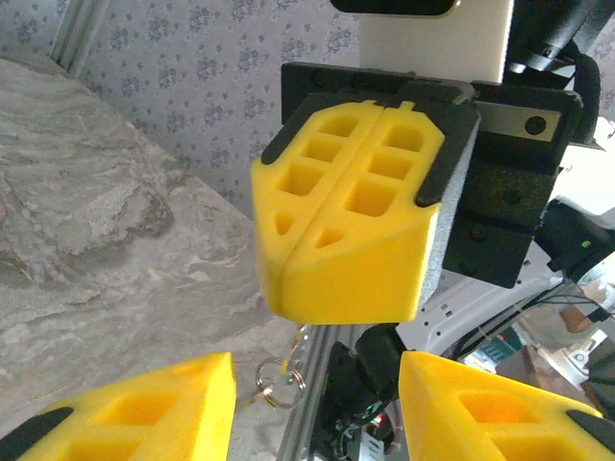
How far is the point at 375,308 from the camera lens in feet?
0.301

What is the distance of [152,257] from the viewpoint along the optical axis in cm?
51.5

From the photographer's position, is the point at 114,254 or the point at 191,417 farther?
the point at 114,254

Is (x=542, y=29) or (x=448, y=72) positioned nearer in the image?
(x=448, y=72)

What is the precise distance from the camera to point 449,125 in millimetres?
100

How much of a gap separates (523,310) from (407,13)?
0.768m

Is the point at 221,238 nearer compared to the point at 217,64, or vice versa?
the point at 221,238

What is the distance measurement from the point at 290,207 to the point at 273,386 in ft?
1.486

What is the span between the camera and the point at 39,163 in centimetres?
50.5

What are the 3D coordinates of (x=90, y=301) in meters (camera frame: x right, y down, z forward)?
(-0.244, 0.077, 0.411)

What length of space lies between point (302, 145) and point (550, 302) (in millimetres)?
729

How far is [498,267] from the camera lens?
136mm

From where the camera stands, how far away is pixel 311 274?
0.263 ft

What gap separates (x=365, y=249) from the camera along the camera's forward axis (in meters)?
0.081

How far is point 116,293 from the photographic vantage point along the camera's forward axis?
44.0 cm

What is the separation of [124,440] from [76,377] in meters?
0.362

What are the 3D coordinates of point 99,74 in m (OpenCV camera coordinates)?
(-0.440, -0.324, 0.771)

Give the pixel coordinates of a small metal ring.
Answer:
[279, 376]
